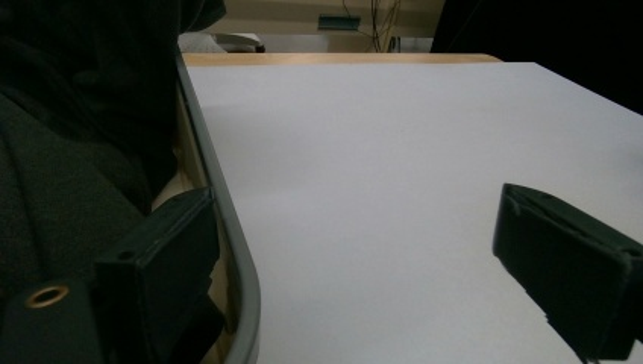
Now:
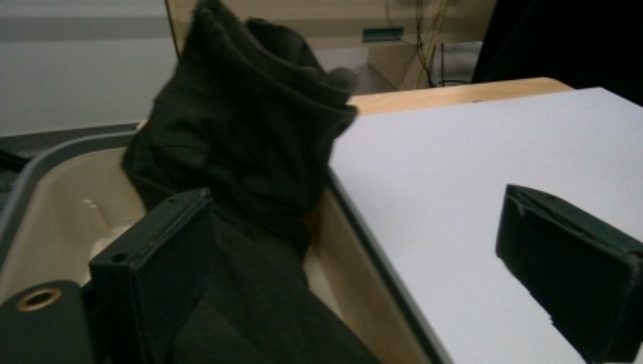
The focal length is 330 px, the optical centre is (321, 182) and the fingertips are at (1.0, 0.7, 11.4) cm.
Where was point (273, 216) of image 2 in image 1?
[111, 122]
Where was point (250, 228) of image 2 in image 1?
[73, 128]
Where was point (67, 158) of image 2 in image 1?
out of view
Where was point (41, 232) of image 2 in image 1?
out of view
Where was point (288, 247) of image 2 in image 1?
[135, 166]
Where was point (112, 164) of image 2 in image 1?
out of view
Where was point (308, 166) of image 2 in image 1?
[146, 48]
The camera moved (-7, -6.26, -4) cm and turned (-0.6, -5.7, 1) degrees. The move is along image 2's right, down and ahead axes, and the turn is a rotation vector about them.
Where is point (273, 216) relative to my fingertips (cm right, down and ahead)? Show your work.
In image 1: (111, 122)
Lens distortion: small
With the camera's turn undone = (111, 122) rotated by (0.6, 5.7, -1) degrees = (153, 125)
Disparity in x = 153 - 273 = -120 px
Pixels from centre = 153 - 321 = -168 px
Depth = (focal length * move right - pixels from centre * move ahead) / disparity = (330 * (-7) - (-168) * (-4)) / (-120) = (-2310 - 672) / (-120) = -2982 / (-120) = 24.9 cm
Right of the camera = (x - centre x) * depth / focal length = (273 - 321) * 24.9 / 330 = -3.6 cm
Down from the camera = (y - centre y) * depth / focal length = (216 - 182) * 24.9 / 330 = 2.6 cm
From the fingertips = (right, down, depth) - fingertips = (-3.6, 2.6, 24.9) - (1.0, 0.7, 11.4) = (-4.6, 1.9, 13.5) cm
If I closed now, would that point be between the fingertips? no
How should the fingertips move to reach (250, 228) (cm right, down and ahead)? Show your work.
In image 1: (73, 128)
Lens distortion: small
With the camera's turn undone = (73, 128) rotated by (0.6, 5.7, -1) degrees = (120, 132)
Disparity in x = 120 - 250 = -130 px
Pixels from centre = 120 - 321 = -201 px
Depth = (focal length * move right - pixels from centre * move ahead) / disparity = (330 * (-7) - (-201) * (-4)) / (-130) = (-2310 - 804) / (-130) = -3114 / (-130) = 24.0 cm
Right of the camera = (x - centre x) * depth / focal length = (250 - 321) * 24.0 / 330 = -5.2 cm
Down from the camera = (y - centre y) * depth / focal length = (228 - 182) * 24.0 / 330 = 3.3 cm
From the fingertips = (right, down, depth) - fingertips = (-5.2, 3.3, 24.0) - (1.0, 0.7, 11.4) = (-6.2, 2.6, 12.6) cm
If I closed now, would that point be between the fingertips? no
